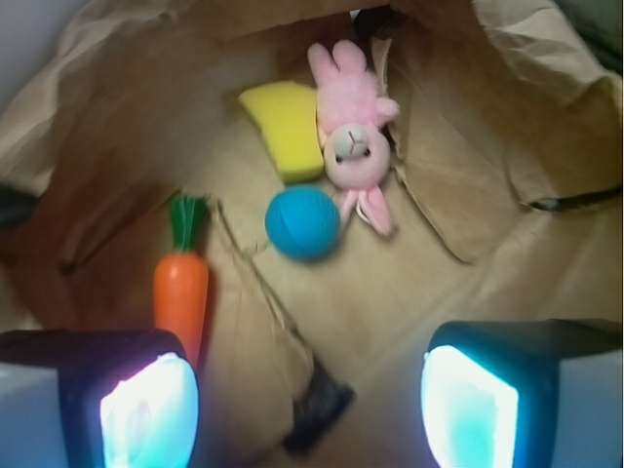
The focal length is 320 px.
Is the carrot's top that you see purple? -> No, the carrot's top is green.
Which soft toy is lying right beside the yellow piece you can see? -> the pink bunny
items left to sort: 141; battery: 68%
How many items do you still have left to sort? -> 141 items
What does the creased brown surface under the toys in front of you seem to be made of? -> It seems to be made of brown paper.
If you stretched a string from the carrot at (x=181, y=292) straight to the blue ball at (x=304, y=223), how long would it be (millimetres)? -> ~76 millimetres
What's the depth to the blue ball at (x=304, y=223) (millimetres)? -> ~164 millimetres
